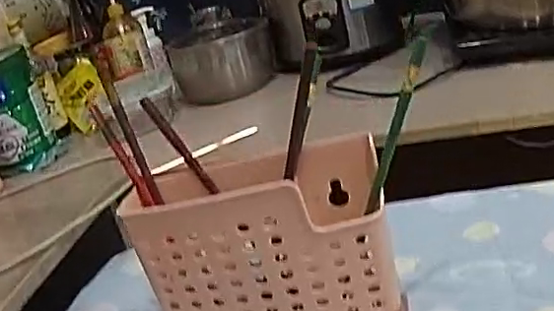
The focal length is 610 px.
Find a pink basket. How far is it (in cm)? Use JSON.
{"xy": [270, 268], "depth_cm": 42.7}
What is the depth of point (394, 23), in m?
1.027
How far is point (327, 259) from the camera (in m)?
0.423
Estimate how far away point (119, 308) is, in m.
0.590
